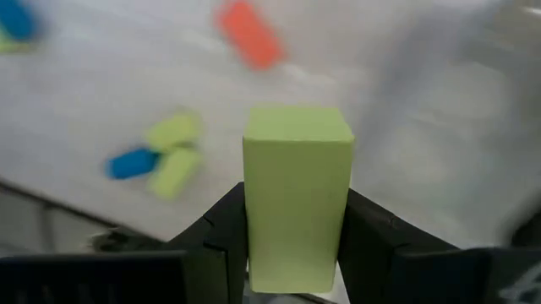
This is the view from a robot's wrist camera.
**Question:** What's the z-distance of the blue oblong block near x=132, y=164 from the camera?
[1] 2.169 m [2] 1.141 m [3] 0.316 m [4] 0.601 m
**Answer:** [3] 0.316 m

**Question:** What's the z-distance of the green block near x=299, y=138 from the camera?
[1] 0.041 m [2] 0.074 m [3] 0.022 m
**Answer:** [2] 0.074 m

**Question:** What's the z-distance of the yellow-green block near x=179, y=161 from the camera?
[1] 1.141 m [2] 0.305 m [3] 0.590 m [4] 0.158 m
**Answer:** [2] 0.305 m

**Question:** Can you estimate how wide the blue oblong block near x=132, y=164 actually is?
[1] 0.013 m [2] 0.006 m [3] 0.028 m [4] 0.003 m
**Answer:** [3] 0.028 m

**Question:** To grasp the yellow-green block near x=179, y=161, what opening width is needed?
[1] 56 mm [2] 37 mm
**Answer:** [2] 37 mm

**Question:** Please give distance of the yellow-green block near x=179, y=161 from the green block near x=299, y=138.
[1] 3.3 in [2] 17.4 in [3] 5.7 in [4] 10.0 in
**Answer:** [4] 10.0 in

